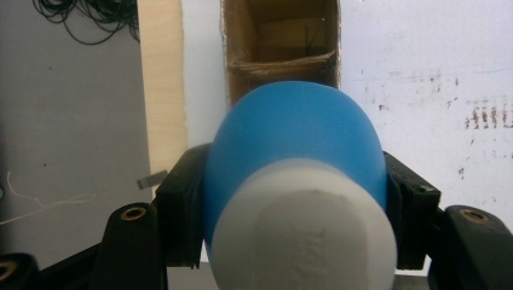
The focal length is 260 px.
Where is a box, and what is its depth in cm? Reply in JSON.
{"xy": [280, 33], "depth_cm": 38.0}
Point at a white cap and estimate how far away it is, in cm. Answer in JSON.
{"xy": [304, 233], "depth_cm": 5.5}
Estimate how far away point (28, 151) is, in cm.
121.7
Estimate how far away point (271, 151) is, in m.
0.073
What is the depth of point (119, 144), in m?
1.121
